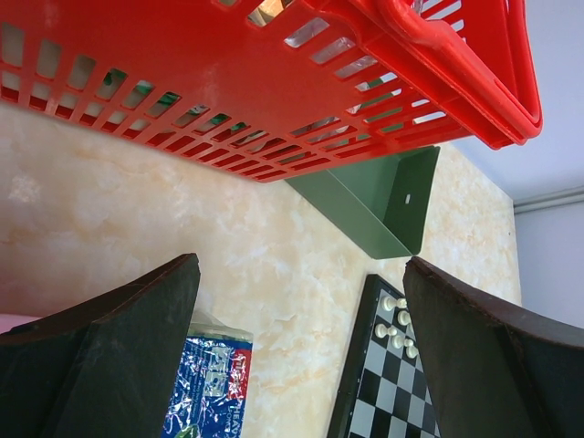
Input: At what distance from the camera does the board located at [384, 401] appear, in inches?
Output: The board located at [384, 401] sits about 15.9 inches away.
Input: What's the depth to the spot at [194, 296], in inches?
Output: About 5.8 inches.
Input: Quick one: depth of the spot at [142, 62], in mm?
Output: It's roughly 176 millimeters from the lens.
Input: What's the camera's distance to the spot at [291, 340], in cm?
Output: 35.8 centimeters, roughly.
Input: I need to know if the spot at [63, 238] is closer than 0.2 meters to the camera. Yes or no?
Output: no
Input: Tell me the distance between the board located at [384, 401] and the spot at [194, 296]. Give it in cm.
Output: Around 34.3 centimeters, point to point.
